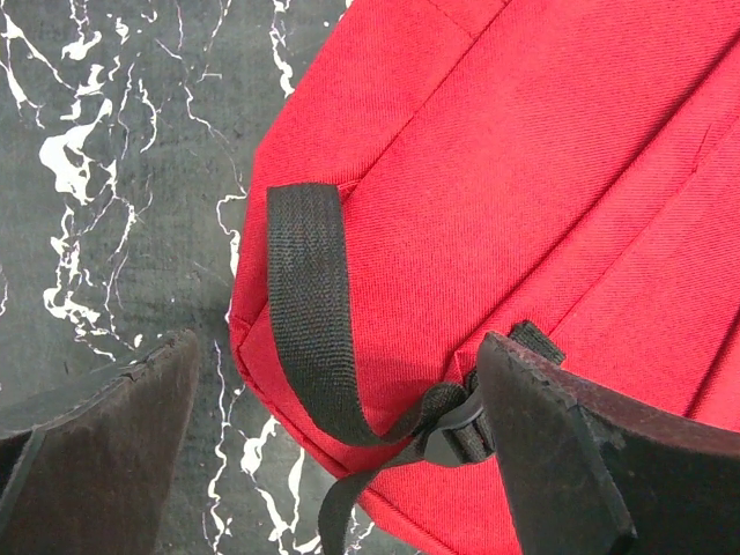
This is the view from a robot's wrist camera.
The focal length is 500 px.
> Give the 3D distance separating the point at x=174, y=197 and the point at x=590, y=280.
[1] 0.22 metres [2] 0.11 metres
1
> Compute the norm of the vector from the point at x=148, y=154 to the point at x=621, y=222.
[1] 0.25 metres [2] 0.16 metres
1
> Give me the depth of the point at x=182, y=272.
[1] 0.13 metres [2] 0.28 metres [3] 0.40 metres [4] 0.19 metres
2
> Depth to the point at x=621, y=222, please.
[1] 1.36 metres [2] 0.76 metres [3] 0.42 metres [4] 0.24 metres
4
